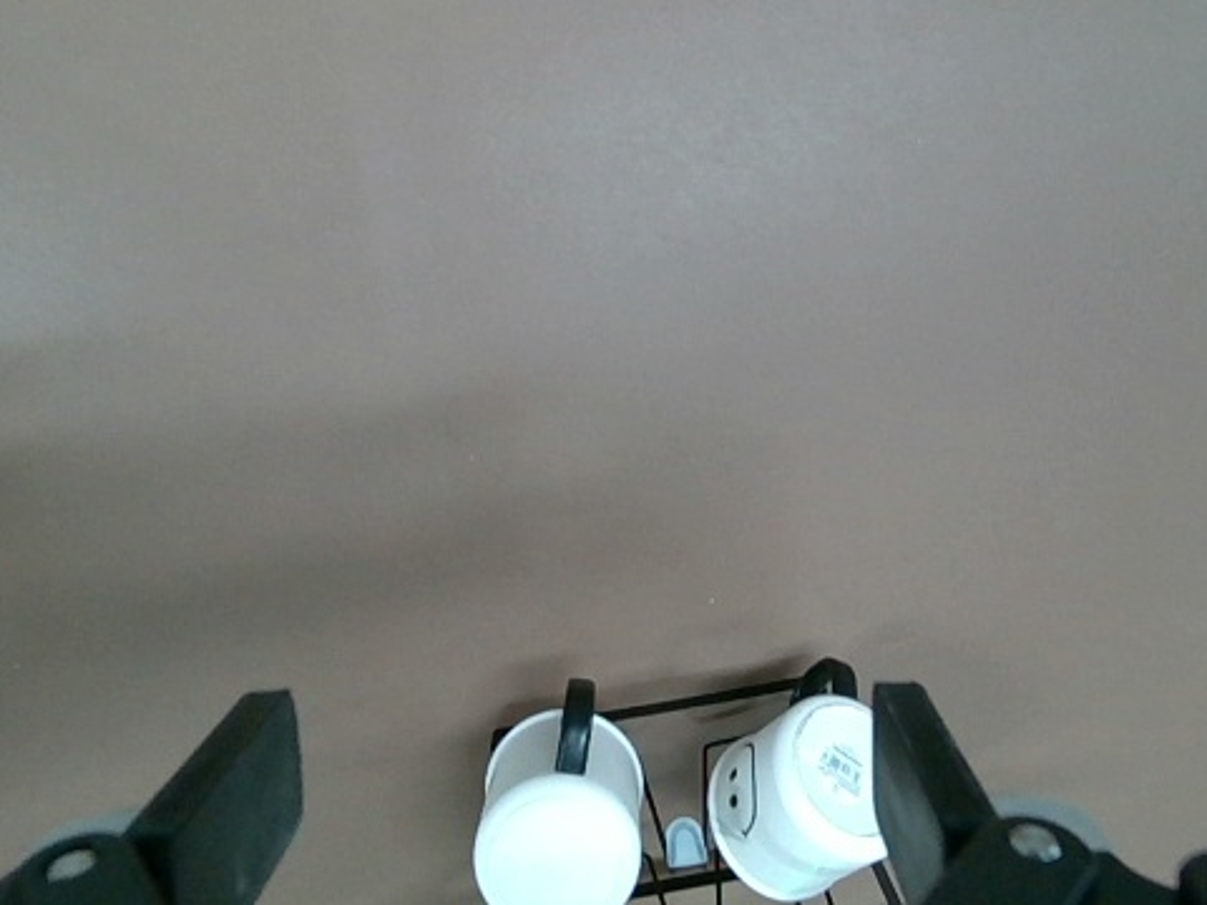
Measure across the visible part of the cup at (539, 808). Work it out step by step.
Actual size ≈ 7.9 cm
Edges: (485, 806), (636, 812)
Apparent size = √((636 - 485)² + (812 - 806)²) = 151 px
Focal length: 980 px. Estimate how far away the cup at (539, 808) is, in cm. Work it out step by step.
Distance = focal length × actual size / apparent size = 980 × 7.9 / 151 = 51.3 cm
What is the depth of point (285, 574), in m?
0.626
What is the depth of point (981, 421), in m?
0.643
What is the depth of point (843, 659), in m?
0.658
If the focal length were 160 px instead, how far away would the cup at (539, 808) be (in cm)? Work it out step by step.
Distance = focal length × actual size / apparent size = 160 × 7.9 / 151 = 8.4 cm
